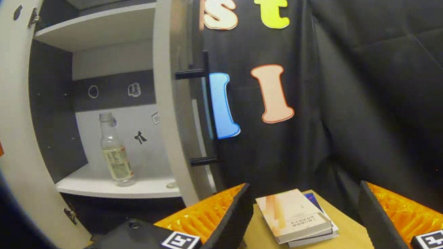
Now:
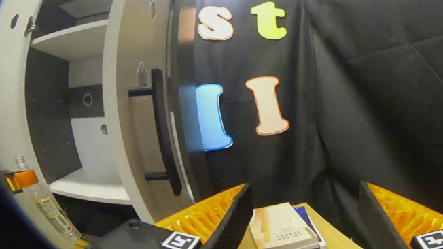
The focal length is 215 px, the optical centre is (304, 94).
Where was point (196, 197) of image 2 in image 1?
[215, 186]
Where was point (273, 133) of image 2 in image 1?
[278, 121]
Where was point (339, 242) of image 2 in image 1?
[350, 227]
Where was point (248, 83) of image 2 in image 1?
[253, 71]
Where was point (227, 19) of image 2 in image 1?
[232, 9]
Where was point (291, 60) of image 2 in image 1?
[295, 49]
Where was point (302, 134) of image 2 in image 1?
[306, 121]
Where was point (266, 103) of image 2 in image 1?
[271, 91]
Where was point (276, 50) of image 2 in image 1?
[279, 39]
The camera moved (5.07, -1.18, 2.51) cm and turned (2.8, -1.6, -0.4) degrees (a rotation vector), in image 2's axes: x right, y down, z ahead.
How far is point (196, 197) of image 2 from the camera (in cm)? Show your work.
Same point in image 1: (215, 186)
Lens distortion: too large to triangulate
Depth by eye ~ 34.9 cm
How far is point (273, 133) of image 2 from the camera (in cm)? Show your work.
Same point in image 1: (278, 121)
Lens distortion: too large to triangulate
Depth by eye ~ 99.7 cm
